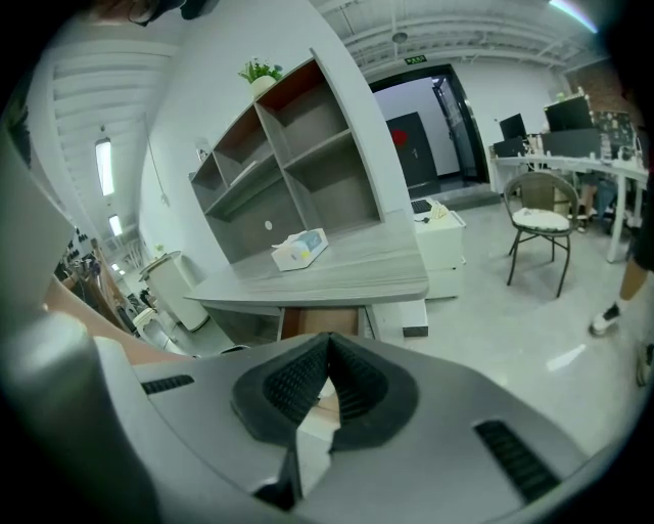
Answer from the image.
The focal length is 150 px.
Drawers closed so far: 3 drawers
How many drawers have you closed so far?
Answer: 3 drawers
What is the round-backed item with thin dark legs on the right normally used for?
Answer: Sitting on
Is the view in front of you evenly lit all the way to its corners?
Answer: No, the room is bright but the corners of the image are black.
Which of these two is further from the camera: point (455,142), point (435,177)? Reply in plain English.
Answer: I think point (435,177).
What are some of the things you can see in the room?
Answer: Shelves, a desk, a tissue box, a chair, a plant and monitors
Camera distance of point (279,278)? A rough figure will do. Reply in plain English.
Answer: 0.32 meters or so.
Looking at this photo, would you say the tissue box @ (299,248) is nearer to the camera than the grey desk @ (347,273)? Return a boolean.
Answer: false
